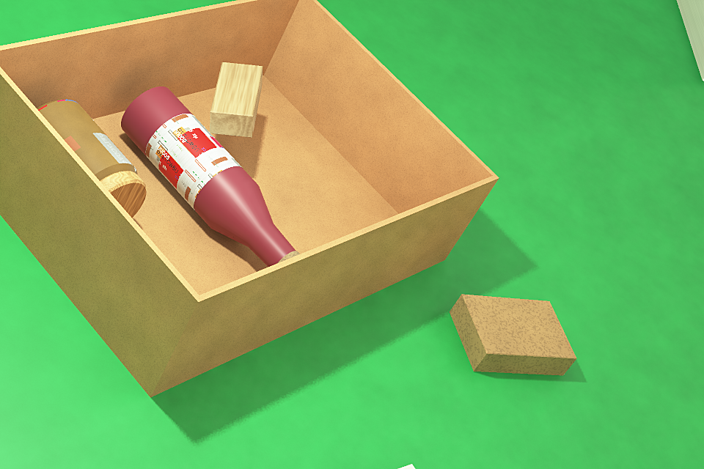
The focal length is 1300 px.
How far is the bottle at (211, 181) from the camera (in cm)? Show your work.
Real size ≈ 5.8 cm
Edge pixels: (188, 202), (235, 160)
Apparent size = √((235 - 188)² + (202 - 160)²) = 63 px
Depth = focal length × real size / apparent size = 1300 × 5.8 / 63 = 119.7 cm
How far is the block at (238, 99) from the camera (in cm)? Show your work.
Real size ≈ 4.4 cm
Edge pixels: (214, 95), (258, 103)
Apparent size = √((258 - 214)² + (103 - 95)²) = 45 px
Depth = focal length × real size / apparent size = 1300 × 4.4 / 45 = 127.1 cm
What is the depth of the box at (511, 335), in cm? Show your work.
Real size ≈ 11.2 cm
Edge pixels: (458, 332), (567, 339)
Apparent size = √((567 - 458)² + (339 - 332)²) = 109 px
Depth = focal length × real size / apparent size = 1300 × 11.2 / 109 = 133.6 cm
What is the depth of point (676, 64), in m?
1.88
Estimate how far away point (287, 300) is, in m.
1.11
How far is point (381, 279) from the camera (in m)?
1.25
